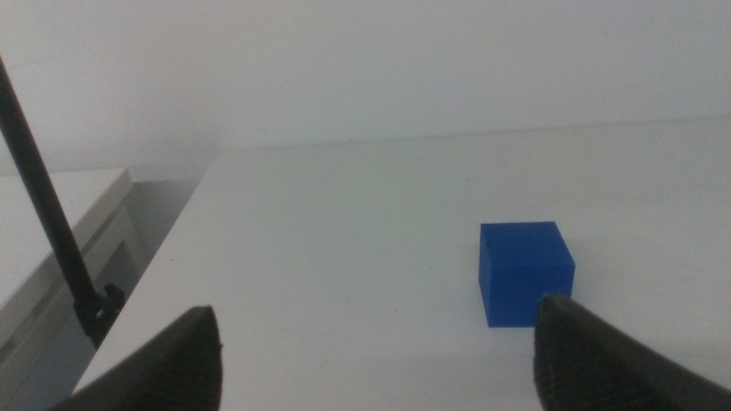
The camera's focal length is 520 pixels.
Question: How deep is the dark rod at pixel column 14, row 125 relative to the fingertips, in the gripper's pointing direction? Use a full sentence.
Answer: Only counting the approach direction, the dark rod at pixel column 14, row 125 is forward of the fingertip plane by 27.7 centimeters.

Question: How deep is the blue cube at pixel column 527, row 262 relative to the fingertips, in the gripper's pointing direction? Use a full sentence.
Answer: Only counting the approach direction, the blue cube at pixel column 527, row 262 is forward of the fingertip plane by 17.5 centimeters.

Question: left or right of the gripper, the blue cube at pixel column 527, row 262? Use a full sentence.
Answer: Compared with the jaws, the blue cube at pixel column 527, row 262 is off to the right.

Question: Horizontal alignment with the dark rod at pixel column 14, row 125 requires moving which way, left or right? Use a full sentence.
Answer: To grasp the dark rod at pixel column 14, row 125, the jaws have to slide left.

